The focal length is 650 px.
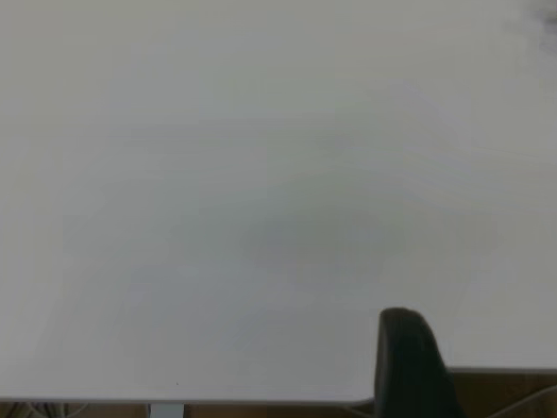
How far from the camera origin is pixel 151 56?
58.9cm

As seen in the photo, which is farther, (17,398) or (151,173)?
(151,173)

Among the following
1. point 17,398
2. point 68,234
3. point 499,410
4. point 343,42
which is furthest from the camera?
point 499,410

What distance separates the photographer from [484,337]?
1.533 feet

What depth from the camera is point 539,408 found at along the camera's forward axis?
1.18 m

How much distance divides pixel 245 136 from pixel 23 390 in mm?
257

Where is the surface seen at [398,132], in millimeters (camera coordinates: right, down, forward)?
(100, -64, 546)

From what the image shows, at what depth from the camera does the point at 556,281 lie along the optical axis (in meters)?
0.48

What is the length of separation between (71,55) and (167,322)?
27.1 centimetres

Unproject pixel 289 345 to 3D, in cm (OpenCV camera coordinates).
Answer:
(0.8, 9.8, 47.0)

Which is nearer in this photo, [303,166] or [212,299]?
[212,299]

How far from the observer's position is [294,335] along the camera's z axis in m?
0.47

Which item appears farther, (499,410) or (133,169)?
(499,410)

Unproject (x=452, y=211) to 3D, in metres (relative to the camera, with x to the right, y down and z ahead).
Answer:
(0.136, 0.002, 0.512)

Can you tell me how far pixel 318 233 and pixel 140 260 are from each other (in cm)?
13.9

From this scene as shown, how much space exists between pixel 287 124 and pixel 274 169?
45 millimetres

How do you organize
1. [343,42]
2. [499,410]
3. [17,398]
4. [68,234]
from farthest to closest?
[499,410] → [343,42] → [68,234] → [17,398]

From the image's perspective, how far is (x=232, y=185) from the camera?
20.82 inches

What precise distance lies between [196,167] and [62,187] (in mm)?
110

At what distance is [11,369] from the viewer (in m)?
0.47

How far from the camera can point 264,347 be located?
47.0cm

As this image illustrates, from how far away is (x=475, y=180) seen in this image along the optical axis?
523 millimetres

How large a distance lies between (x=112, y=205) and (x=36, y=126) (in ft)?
0.35
